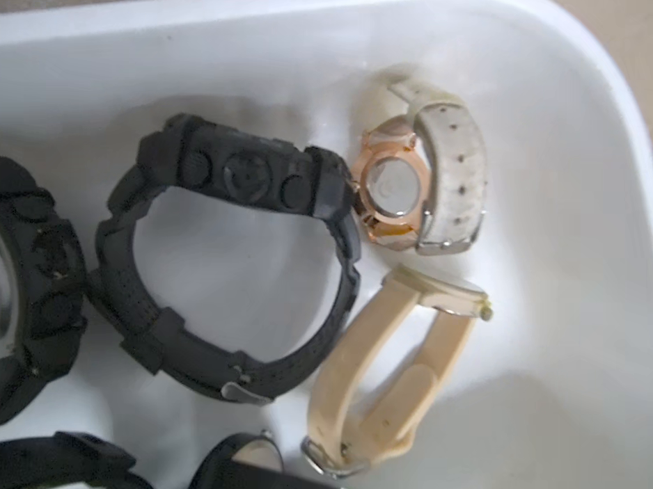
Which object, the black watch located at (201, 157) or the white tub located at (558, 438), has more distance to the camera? white tub
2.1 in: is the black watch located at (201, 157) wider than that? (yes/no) Yes.
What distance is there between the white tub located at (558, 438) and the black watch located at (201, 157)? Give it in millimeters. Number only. 141
